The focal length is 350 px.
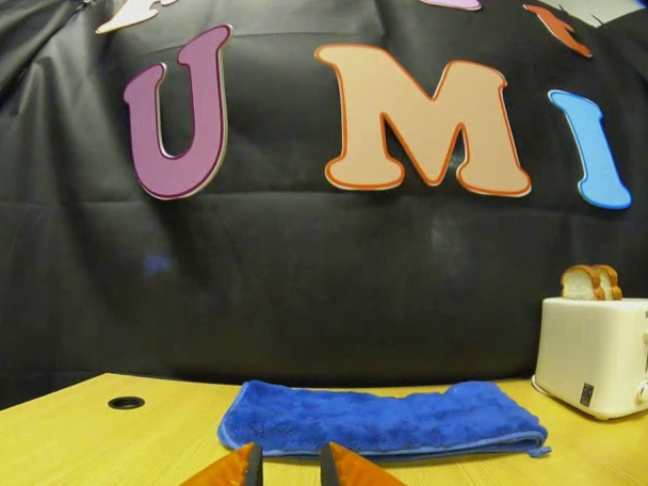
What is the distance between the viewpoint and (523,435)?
0.23 m

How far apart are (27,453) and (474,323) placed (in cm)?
61.7

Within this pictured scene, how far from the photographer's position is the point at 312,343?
49.1cm

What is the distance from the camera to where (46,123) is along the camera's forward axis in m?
0.52

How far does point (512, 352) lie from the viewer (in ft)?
1.56

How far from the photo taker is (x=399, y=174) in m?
0.49

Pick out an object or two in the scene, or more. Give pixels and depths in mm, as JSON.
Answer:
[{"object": "wooden table", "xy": [37, 464], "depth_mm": 160}, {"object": "folded blue towel", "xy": [384, 418], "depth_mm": 285}]

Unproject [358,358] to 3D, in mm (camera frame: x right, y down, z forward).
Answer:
(55, 197, 486)

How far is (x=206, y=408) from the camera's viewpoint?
382 millimetres

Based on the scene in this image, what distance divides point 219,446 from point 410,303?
343 mm

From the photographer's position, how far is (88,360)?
1.607 feet

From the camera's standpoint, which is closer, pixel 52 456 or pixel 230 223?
pixel 52 456

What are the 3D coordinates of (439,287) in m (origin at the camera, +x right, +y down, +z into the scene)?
(0.174, 0.070, 0.487)

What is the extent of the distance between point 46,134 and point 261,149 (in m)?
0.50

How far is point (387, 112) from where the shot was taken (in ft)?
1.63

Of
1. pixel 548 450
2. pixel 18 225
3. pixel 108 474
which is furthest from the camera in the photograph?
pixel 18 225

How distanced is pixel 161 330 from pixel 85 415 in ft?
0.70
